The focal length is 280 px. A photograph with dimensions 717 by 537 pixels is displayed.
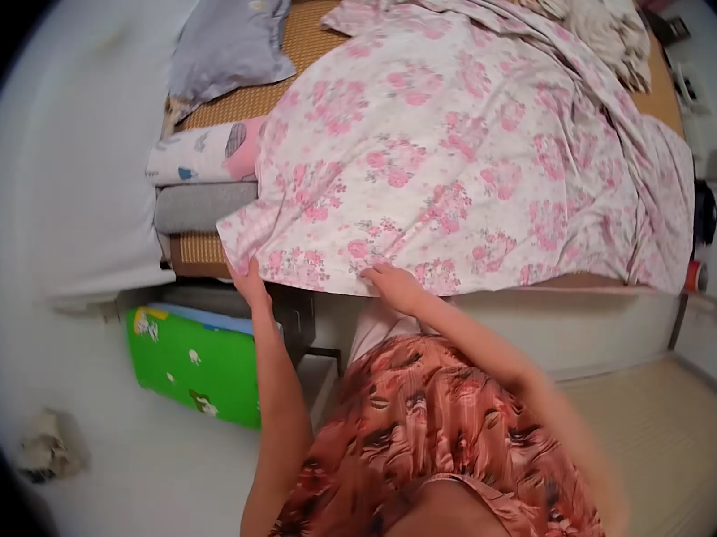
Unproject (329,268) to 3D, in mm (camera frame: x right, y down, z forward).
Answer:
(-58, 1, 557)

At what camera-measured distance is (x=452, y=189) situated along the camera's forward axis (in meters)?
0.603

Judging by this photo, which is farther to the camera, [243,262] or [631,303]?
[631,303]

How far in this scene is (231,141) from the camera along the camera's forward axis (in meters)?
0.574

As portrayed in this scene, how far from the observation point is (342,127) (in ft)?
1.786

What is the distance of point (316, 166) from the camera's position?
1.820ft

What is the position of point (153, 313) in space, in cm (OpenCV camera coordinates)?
(-64.6, 13.7, 67.9)

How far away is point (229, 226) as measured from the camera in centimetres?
51.4

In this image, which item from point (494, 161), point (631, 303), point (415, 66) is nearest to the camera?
point (415, 66)

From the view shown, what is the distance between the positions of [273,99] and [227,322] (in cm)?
63.8

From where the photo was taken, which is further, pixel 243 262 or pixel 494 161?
pixel 494 161

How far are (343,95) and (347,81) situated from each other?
35 millimetres

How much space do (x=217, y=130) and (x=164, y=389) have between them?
2.574 ft

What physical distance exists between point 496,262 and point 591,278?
355 millimetres

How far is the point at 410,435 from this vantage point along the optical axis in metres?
0.241

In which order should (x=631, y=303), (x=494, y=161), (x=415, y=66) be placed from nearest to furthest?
(x=415, y=66), (x=494, y=161), (x=631, y=303)

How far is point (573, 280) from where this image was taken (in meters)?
0.645

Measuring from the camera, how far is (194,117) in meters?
0.692

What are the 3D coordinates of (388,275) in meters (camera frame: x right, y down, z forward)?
(0.052, 0.013, 0.479)

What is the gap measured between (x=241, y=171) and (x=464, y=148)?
53.6 centimetres

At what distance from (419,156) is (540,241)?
0.411 meters

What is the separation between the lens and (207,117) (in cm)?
69.5
